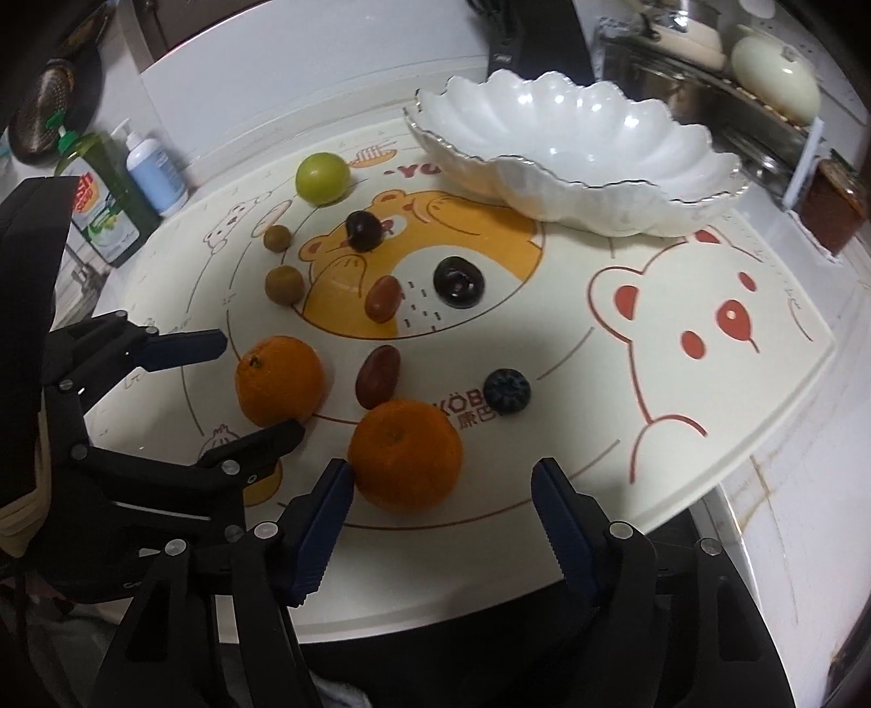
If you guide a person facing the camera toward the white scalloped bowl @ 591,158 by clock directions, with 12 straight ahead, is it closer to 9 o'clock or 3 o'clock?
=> 9 o'clock
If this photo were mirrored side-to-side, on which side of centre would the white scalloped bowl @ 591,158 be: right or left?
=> Left
